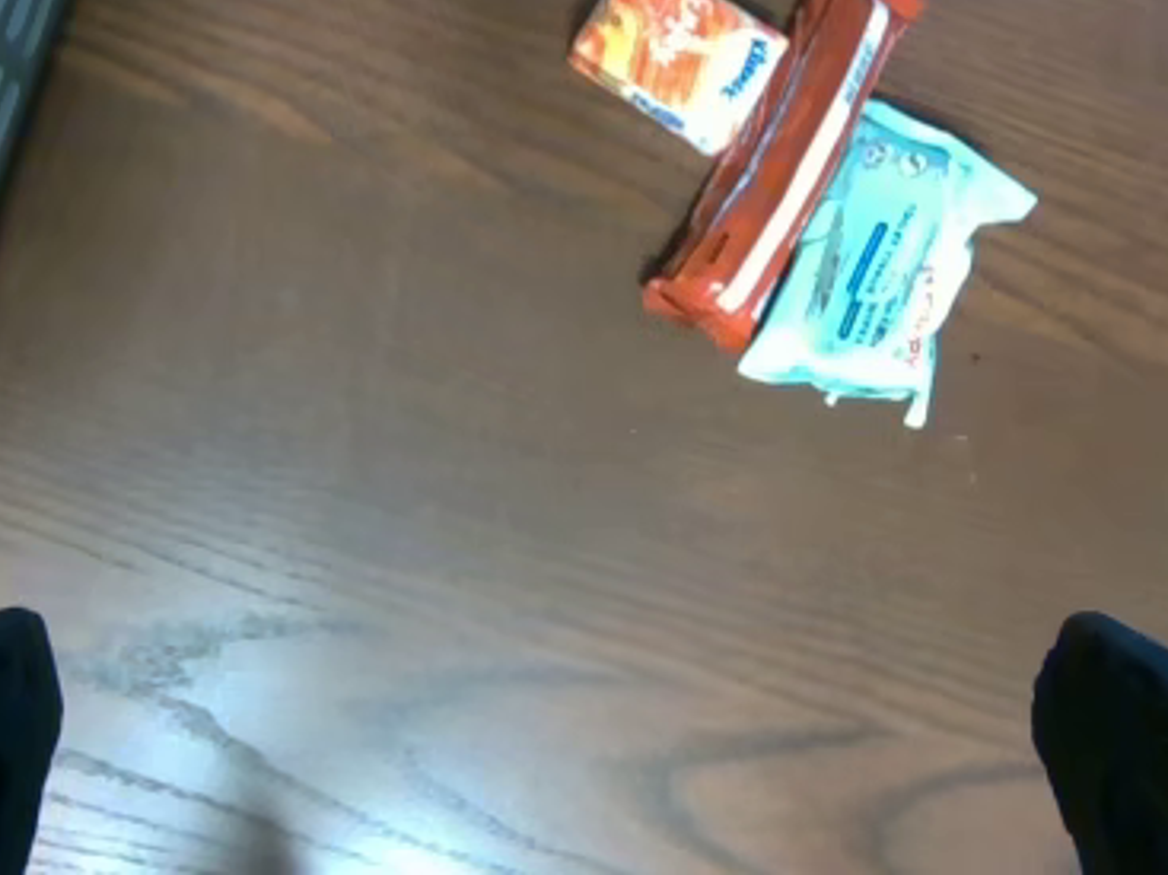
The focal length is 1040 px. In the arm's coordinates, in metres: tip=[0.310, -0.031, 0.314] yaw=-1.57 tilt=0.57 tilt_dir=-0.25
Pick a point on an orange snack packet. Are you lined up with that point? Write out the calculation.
Orange snack packet: at (714, 284)
Where the gripper would land: (408, 463)
Error right in the picture ≈ 0.118 m
Error up in the picture ≈ 0.073 m
Picture right, in the arm's axes = (cos(yaw), sin(yaw)) = (cos(-1.57), sin(-1.57)) = (0.001, -1.000)
Picture up, in the arm's axes = (-sin(yaw), cos(yaw)) = (1.000, 0.001)
Move = error right × picture right + error up × picture up = 0.118 × (0.001, -1.000) + 0.073 × (1.000, 0.001) = (0.073, -0.118) m
Goal = tip + move = (0.310, -0.031) + (0.073, -0.118) = (0.383, -0.149) m
Distance to move = √(0.073² + (-0.118)²) = 0.139 m
Lined up (within 0.02 m)? 0.139 ≥ 0.02, so no
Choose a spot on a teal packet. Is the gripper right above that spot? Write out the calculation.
Teal packet: at (886, 249)
Where the gripper would land: (408, 463)
Error right in the picture ≈ 0.185 m
Error up in the picture ≈ 0.088 m
Picture right, in the arm's axes = (cos(yaw), sin(yaw)) = (cos(-1.57), sin(-1.57)) = (0.001, -1.000)
Picture up, in the arm's axes = (-sin(yaw), cos(yaw)) = (1.000, 0.001)
Move = error right × picture right + error up × picture up = 0.185 × (0.001, -1.000) + 0.088 × (1.000, 0.001) = (0.088, -0.185) m
Goal = tip + move = (0.310, -0.031) + (0.088, -0.185) = (0.398, -0.216) m
Distance to move = √(0.088² + (-0.185)²) = 0.205 m
Lined up (within 0.02 m)? 0.205 ≥ 0.02, so no
